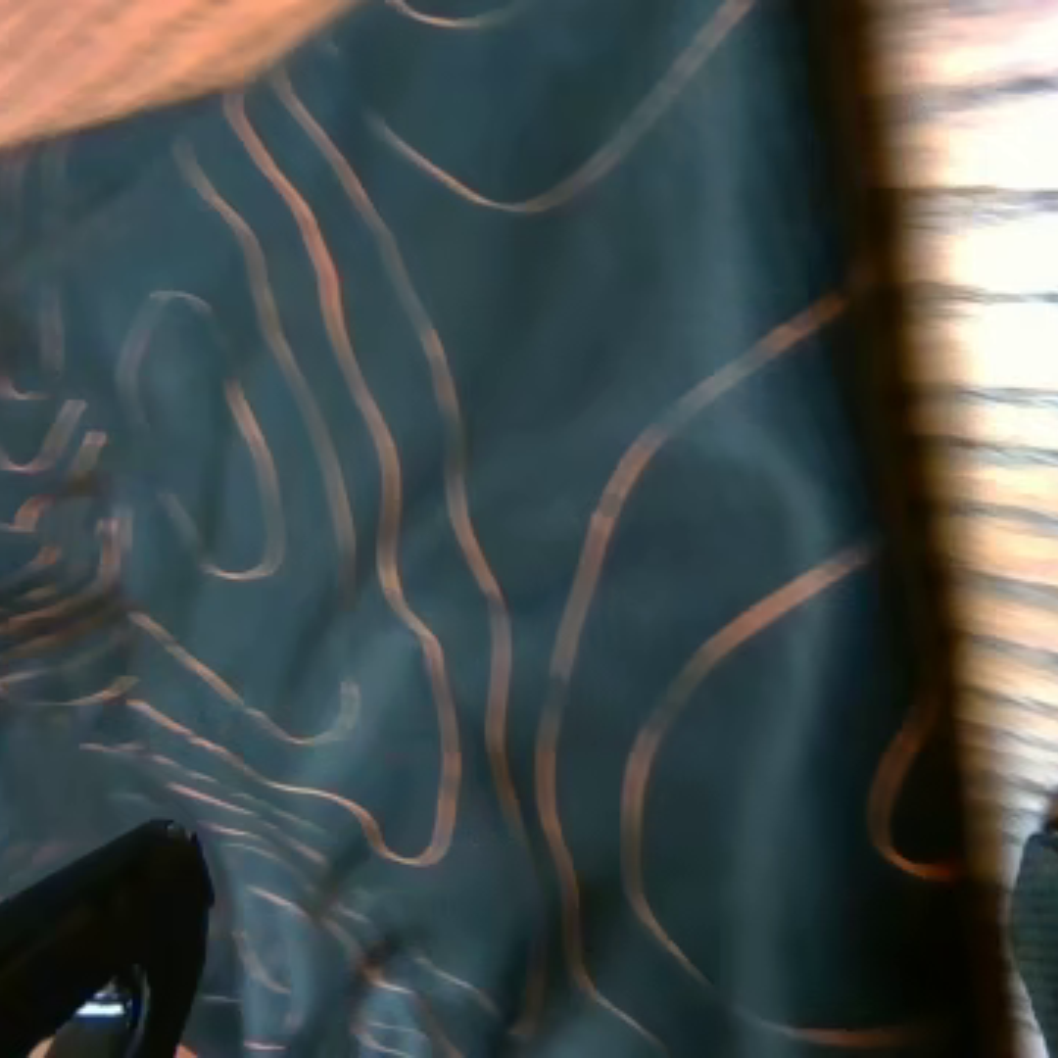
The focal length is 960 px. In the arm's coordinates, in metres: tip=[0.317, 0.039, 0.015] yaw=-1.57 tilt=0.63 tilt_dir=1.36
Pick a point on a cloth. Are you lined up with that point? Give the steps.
Cloth: at (283, 427)
Going straight down, the gripper lands at: (699, 795)
Gap right in the image ≈ -0.079 m
Gap up in the image ≈ 0.031 m
Image right, in the arm's axes = (cos(yaw), sin(yaw)) = (cos(-1.57), sin(-1.57)) = (0.001, -1.000)
Image up, in the arm's axes = (-sin(yaw), cos(yaw)) = (1.000, 0.001)
Move = gap right · image right + gap up · image up = -0.079 · (0.001, -1.000) + 0.031 · (1.000, 0.001) = (0.031, 0.079) m
New position = tip + move = (0.317, 0.039) + (0.031, 0.079) = (0.348, 0.118) m
Length of the move = √(0.031² + 0.079²) = 0.085 m
Lined up (within 0.02 m)? 0.085 ≥ 0.02, so no
